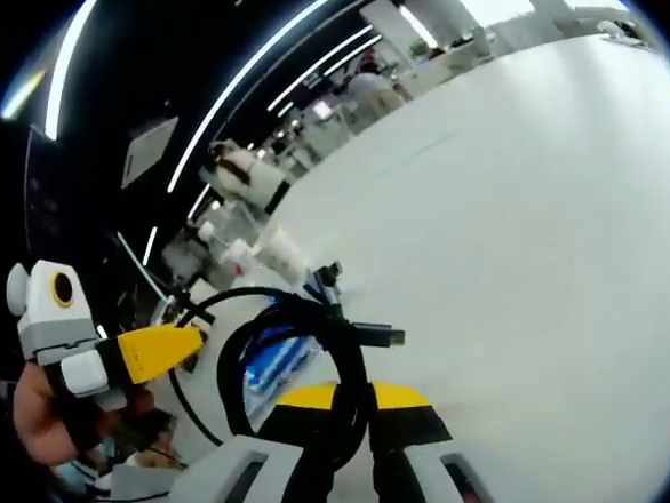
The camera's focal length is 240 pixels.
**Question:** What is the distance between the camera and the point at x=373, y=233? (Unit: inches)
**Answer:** 12.6 inches

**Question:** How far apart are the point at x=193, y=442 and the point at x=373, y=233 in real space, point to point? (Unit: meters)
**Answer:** 0.485 meters

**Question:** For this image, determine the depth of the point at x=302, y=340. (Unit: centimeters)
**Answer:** 25.4 centimeters

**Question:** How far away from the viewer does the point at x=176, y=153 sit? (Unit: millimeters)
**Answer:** 3549 millimeters

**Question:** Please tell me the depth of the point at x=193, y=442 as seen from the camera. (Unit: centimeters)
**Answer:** 27.9 centimeters

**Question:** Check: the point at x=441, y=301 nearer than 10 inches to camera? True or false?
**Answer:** True

